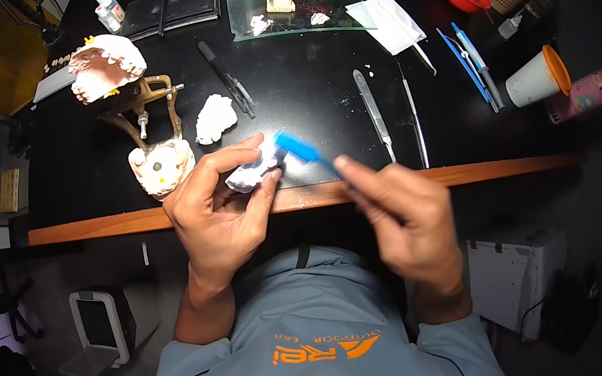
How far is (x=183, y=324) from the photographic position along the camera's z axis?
297mm

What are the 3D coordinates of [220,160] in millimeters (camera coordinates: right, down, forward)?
(-62, -22, 195)

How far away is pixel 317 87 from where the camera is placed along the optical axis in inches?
11.51

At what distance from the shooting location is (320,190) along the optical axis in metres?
0.27

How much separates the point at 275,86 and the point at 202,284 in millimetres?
232

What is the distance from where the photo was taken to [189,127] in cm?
27.3

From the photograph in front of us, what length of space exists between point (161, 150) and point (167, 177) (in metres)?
0.03

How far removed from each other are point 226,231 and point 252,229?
0.02m

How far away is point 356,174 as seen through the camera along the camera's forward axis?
211 millimetres

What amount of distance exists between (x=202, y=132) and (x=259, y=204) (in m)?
0.10

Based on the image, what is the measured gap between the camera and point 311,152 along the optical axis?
0.693 ft

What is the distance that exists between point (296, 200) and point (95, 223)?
248 millimetres

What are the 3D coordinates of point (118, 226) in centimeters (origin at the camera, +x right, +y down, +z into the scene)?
(-21.1, 4.2, 24.8)

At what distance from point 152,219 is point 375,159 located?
0.26 metres

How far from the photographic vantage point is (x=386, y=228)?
219mm

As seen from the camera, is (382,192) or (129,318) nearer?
(382,192)

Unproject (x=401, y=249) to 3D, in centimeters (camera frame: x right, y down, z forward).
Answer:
(8.8, 5.1, 20.9)

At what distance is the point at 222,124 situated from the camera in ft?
0.86

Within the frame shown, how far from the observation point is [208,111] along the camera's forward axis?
0.26 m
